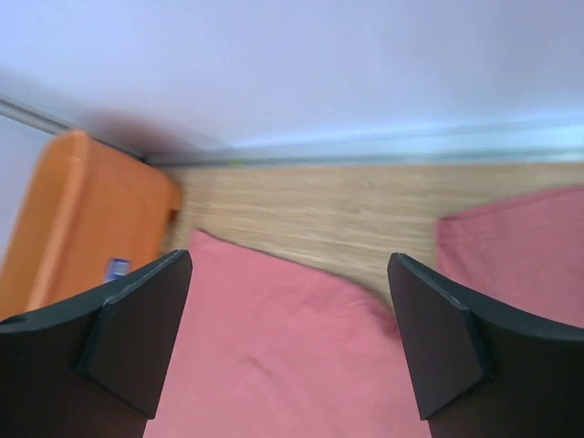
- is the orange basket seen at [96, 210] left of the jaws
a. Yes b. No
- a. Yes
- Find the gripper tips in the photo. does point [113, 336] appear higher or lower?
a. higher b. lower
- b. lower
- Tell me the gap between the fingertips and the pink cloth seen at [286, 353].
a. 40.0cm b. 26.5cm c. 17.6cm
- b. 26.5cm
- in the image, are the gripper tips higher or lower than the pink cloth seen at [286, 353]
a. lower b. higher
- b. higher
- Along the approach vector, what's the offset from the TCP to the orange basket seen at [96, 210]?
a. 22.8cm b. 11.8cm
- a. 22.8cm
